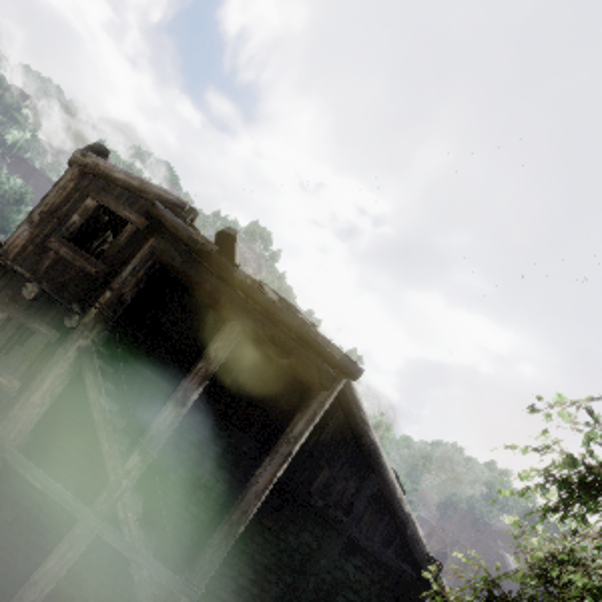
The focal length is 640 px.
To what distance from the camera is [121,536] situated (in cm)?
1162

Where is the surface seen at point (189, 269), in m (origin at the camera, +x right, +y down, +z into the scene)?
(-2.24, -0.56, 12.56)

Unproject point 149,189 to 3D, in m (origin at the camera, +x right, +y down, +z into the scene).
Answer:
(-3.07, -2.15, 12.79)

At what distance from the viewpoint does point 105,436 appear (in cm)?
1186

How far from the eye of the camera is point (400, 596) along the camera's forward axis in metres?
14.9

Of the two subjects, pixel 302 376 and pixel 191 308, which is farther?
pixel 191 308

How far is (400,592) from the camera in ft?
49.0

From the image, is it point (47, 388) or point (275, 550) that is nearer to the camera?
point (47, 388)

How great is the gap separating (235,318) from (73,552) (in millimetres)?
5535

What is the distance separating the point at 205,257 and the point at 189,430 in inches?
167

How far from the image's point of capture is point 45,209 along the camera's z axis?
484 inches

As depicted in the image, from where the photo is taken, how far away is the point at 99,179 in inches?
500

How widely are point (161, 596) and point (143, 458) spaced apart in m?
2.70

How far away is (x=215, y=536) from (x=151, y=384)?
3949 mm

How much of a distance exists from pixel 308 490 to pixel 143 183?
7765 mm

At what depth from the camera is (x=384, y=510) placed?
15147 millimetres

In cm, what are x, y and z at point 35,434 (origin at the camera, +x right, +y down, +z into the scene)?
(-591, 296, 1330)

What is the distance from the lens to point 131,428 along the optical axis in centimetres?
1407

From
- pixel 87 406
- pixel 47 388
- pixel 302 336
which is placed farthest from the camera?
pixel 87 406

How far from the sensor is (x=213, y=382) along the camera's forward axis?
1460 centimetres

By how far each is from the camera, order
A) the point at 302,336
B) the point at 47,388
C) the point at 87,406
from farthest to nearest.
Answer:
the point at 87,406, the point at 302,336, the point at 47,388

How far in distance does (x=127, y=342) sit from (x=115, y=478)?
3562mm
